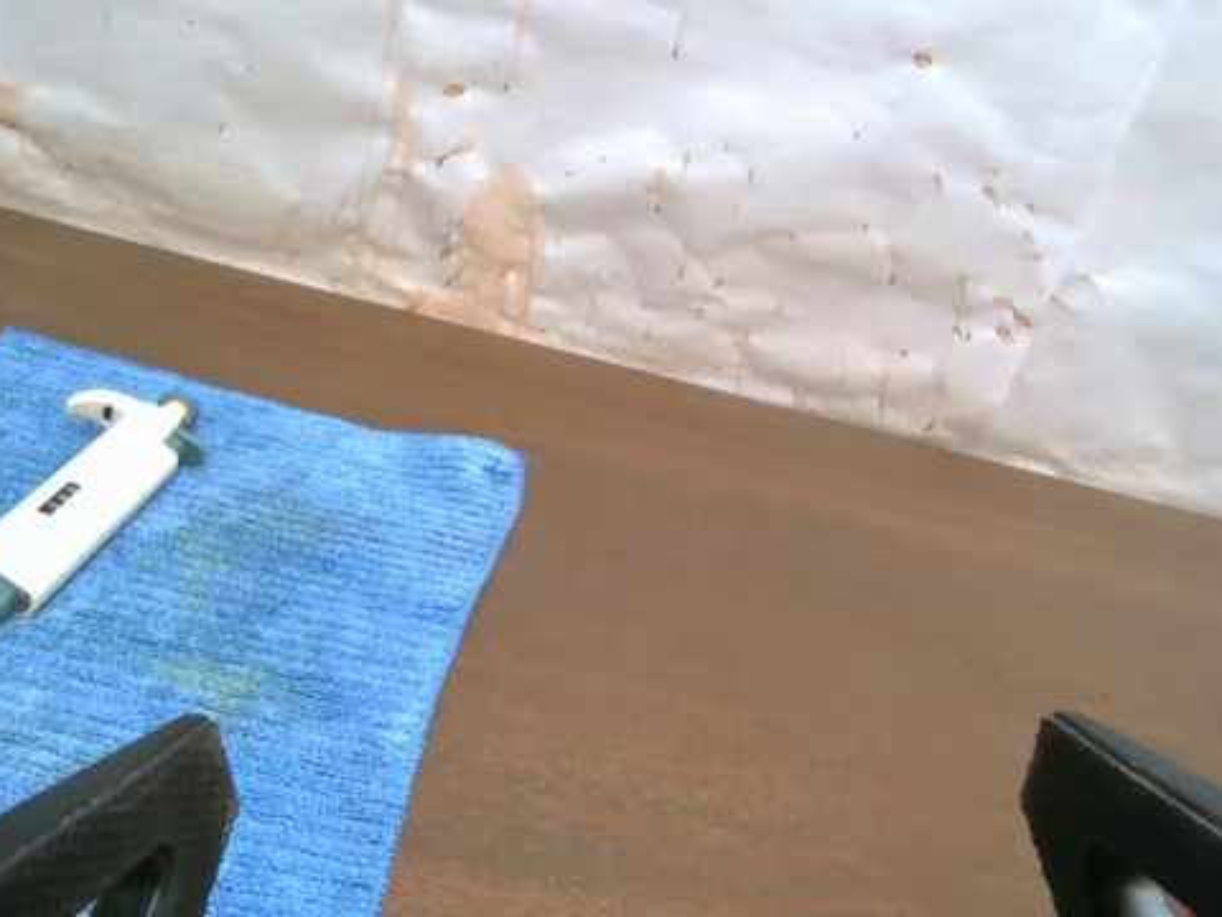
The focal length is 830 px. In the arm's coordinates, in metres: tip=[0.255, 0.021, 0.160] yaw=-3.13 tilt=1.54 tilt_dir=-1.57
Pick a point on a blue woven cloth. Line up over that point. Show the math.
Blue woven cloth: at (266, 610)
Spot straight below the gripper: below the image
Offset right in the image ≈ -0.113 m
Offset up in the image ≈ 0.186 m
Image right, in the arm's axes = (cos(yaw), sin(yaw)) = (cos(-3.13), sin(-3.13)) = (-1.000, -0.012)
Image up, in the arm's axes = (-sin(yaw), cos(yaw)) = (0.012, -1.000)
Move = offset right × image right + offset up × image up = -0.113 × (-1.000, -0.012) + 0.186 × (0.012, -1.000) = (0.115, -0.185) m
New position = tip + move = (0.255, 0.021) + (0.115, -0.185) = (0.370, -0.164) m
Length of the move = √(0.115² + (-0.185)²) = 0.218 m
Lined up before moving (within 0.02 m)? 0.218 ≥ 0.02, so no
